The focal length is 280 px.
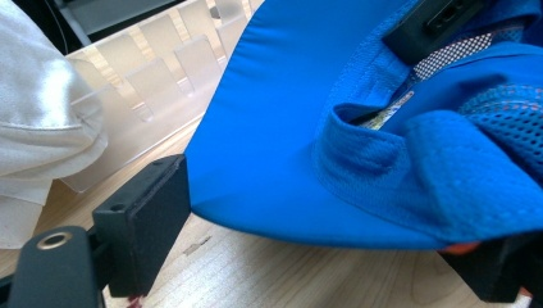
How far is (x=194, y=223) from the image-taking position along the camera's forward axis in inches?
7.33

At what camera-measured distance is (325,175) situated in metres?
0.121

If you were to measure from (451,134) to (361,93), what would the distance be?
6.8 centimetres

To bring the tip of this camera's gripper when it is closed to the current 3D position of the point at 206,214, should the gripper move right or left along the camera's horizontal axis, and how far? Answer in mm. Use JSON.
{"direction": "left", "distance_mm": 36}

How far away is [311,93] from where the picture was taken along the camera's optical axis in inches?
6.19

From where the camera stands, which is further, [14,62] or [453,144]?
[14,62]

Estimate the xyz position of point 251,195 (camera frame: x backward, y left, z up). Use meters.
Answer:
(-0.121, 0.009, -0.018)

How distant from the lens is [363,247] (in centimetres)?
8.8

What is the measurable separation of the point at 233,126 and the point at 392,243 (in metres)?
0.103

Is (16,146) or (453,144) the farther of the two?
(16,146)

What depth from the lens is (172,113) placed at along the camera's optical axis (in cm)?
22.9

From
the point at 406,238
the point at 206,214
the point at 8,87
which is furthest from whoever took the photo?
the point at 8,87

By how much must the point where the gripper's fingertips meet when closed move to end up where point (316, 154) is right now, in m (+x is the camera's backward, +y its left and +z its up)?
(-0.018, -0.012, 0.007)

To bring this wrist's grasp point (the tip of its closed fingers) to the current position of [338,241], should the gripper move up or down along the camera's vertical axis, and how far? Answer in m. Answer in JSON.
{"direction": "down", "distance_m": 0.021}

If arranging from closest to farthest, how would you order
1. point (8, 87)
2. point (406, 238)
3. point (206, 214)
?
1. point (406, 238)
2. point (206, 214)
3. point (8, 87)

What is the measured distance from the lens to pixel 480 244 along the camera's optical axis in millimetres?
63

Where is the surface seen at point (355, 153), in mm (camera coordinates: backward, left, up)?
(-112, -34, 0)

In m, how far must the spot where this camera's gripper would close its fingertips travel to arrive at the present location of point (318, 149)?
0.024

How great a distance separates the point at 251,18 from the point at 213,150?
0.302ft

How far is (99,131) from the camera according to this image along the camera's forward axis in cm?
19.3

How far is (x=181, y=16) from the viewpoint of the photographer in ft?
0.832

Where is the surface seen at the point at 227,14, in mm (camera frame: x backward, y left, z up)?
(-282, 45, 142)

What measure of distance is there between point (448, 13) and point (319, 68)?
0.066 m

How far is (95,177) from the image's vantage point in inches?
8.39

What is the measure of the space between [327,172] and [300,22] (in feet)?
0.333

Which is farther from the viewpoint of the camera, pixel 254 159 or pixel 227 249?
pixel 227 249

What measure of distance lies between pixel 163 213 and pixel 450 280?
0.496 ft
